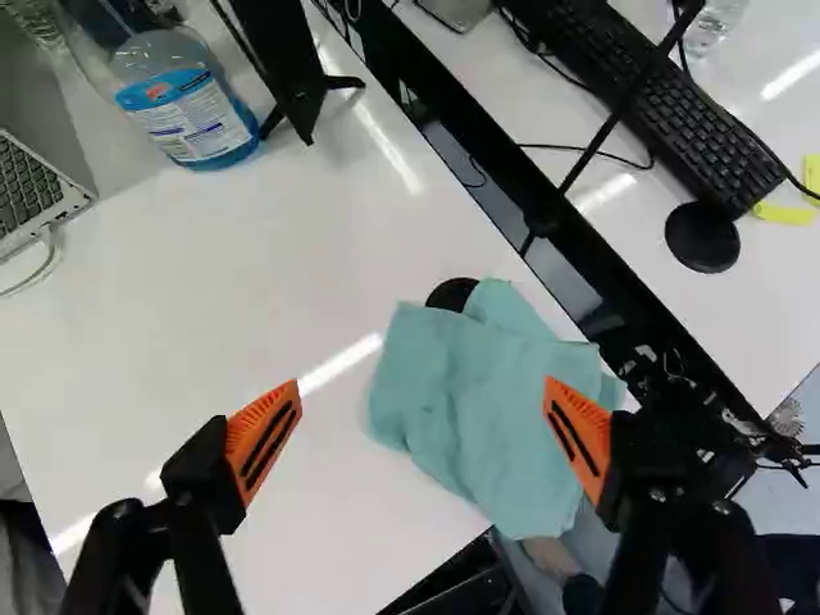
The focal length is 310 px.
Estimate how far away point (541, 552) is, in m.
0.910
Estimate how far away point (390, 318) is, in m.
0.338
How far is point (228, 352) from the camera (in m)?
0.332
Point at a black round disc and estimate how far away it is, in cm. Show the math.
Pixel: (701, 237)
Edges: (674, 210), (730, 265)
Size in the image = √((730 - 674)² + (265 - 210)²) = 78 px
Physical size ≈ 8.5 cm
Depth = focal length × physical size / size in the image = 310 × 8.5 / 78 = 33.8 cm
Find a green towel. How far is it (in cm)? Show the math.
Pixel: (456, 393)
Edges: (438, 480), (547, 328)
Size in the image = √((547 - 438)² + (480 - 328)²) = 187 px
Physical size ≈ 18.3 cm
Depth = focal length × physical size / size in the image = 310 × 18.3 / 187 = 30.3 cm
